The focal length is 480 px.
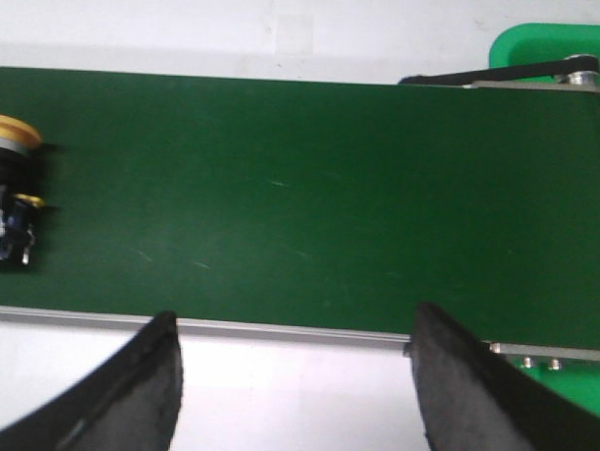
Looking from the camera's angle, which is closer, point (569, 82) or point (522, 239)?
point (522, 239)

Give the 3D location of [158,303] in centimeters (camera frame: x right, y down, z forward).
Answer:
(-7.5, 4.1, 25.7)

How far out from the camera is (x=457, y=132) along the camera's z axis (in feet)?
0.937

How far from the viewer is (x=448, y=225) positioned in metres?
0.268

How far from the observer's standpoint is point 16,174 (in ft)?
0.879

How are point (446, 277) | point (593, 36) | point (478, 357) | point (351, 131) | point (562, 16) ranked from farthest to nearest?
point (562, 16) → point (593, 36) → point (351, 131) → point (446, 277) → point (478, 357)

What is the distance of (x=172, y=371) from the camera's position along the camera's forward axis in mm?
104

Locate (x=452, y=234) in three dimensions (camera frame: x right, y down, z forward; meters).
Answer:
(0.083, 0.005, 0.266)

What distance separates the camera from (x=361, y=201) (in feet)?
0.896

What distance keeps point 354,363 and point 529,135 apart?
17.5 cm

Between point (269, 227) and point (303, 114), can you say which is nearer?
point (269, 227)

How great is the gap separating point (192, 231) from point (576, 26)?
1.034 feet

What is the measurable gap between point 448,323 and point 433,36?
0.347 meters

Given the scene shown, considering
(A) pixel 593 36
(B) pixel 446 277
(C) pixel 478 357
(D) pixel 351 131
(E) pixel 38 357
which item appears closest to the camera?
(C) pixel 478 357

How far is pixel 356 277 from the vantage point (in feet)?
0.851

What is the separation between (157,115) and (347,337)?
17.2 cm

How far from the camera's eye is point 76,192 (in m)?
0.279

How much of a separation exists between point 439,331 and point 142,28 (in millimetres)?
388

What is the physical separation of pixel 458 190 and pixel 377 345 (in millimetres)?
97

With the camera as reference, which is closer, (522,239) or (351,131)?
(522,239)

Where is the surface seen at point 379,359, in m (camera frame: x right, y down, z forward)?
(0.051, 0.086, 0.317)

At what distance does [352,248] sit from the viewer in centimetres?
26.5

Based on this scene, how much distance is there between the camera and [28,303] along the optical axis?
259 mm
